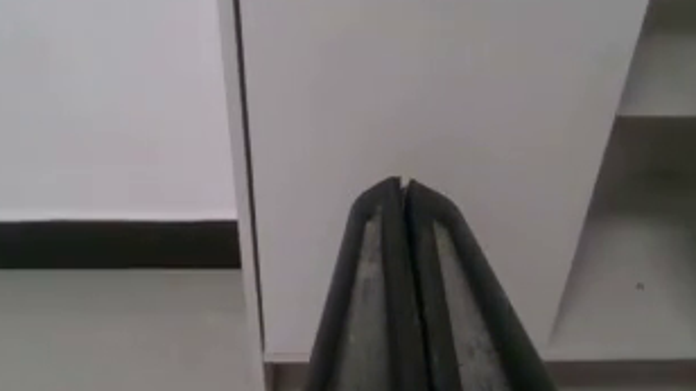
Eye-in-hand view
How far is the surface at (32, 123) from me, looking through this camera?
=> 579 millimetres
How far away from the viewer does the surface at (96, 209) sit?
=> 624 millimetres
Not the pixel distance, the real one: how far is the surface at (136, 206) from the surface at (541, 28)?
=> 399 millimetres
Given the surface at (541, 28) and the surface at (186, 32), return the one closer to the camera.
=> The surface at (541, 28)
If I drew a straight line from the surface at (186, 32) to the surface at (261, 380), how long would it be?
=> 257 millimetres
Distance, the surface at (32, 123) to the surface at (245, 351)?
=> 248 millimetres
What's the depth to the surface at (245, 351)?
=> 597 millimetres
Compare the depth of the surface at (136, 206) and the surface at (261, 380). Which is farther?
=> The surface at (136, 206)
